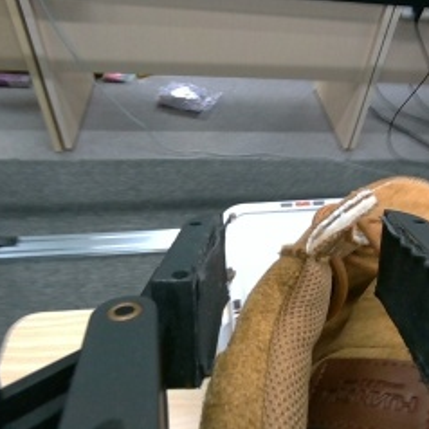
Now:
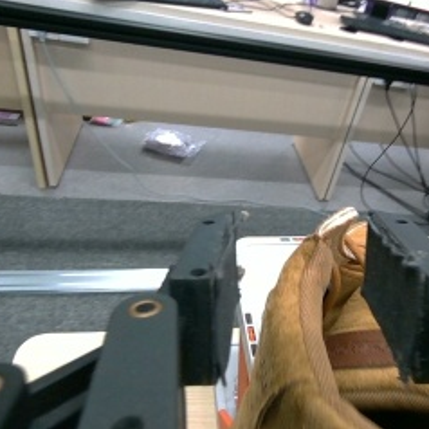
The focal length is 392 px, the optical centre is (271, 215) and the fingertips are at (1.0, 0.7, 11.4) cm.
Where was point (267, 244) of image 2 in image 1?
[266, 211]
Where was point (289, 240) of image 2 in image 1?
[291, 206]
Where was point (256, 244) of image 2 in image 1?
[254, 212]
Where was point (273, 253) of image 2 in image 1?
[273, 221]
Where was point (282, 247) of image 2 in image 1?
[281, 215]
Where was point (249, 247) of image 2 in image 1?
[243, 216]
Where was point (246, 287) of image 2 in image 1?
[241, 281]
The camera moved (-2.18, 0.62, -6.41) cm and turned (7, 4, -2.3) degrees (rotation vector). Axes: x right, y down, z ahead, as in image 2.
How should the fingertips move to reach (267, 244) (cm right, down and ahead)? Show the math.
In image 1: (266, 211)
Lens distortion: small
With the camera's turn undone = (266, 211) rotated by (-7, -4, 2.3) degrees = (238, 258)
Disparity in x = 238 − 267 = -29 px
Pixels from centre = 238 − 271 = -33 px
Depth = (focal length × move right − pixels from centre × move ahead) ÷ disparity = (392 × (-2.18) − (-33) × (-6.41)) ÷ (-29) = (-854.56 − 211.53) ÷ (-29) = -1066.09 ÷ (-29) = 36.8 cm
Right of the camera = (x − centre x) × depth ÷ focal length = (267 − 271) × 36.8 ÷ 392 = -0.4 cm
Down from the camera = (y − centre y) × depth ÷ focal length = (244 − 215) × 36.8 ÷ 392 = 2.7 cm
Offset = (right, down, depth) − fingertips = (-0.4, 2.7, 36.8) − (1.0, 0.7, 11.4) = (-1.4, 2.0, 25.4) cm
Between the fingers? no
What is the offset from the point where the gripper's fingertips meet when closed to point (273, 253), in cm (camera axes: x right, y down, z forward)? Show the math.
In image 1: (273, 221)
Lens distortion: small
With the camera's turn undone = (273, 221) rotated by (-7, -4, 2.3) degrees = (244, 269)
Disparity in x = 244 − 273 = -29 px
Pixels from centre = 244 − 271 = -27 px
Depth = (focal length × move right − pixels from centre × move ahead) ÷ disparity = (392 × (-2.18) − (-27) × (-6.41)) ÷ (-29) = (-854.56 − 173.07) ÷ (-29) = -1027.63 ÷ (-29) = 35.4 cm
Right of the camera = (x − centre x) × depth ÷ focal length = (273 − 271) × 35.4 ÷ 392 = 0.2 cm
Down from the camera = (y − centre y) × depth ÷ focal length = (253 − 215) × 35.4 ÷ 392 = 3.4 cm
Offset = (right, down, depth) − fingertips = (0.2, 3.4, 35.4) − (1.0, 0.7, 11.4) = (-0.8, 2.7, 24.0) cm
Between the fingers? no
